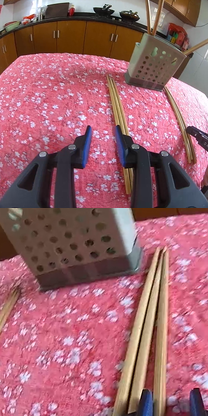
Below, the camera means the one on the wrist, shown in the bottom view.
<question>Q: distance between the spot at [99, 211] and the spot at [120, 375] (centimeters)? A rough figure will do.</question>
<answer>About 14 cm.</answer>
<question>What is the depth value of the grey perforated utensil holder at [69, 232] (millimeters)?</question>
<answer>About 213 mm.</answer>
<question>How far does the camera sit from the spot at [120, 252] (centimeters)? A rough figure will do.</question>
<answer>About 22 cm.</answer>
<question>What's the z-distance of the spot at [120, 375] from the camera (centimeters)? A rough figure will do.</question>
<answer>About 15 cm.</answer>
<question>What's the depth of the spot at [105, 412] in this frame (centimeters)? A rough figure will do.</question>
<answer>About 13 cm.</answer>
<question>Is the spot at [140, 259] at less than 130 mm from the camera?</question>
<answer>No.</answer>
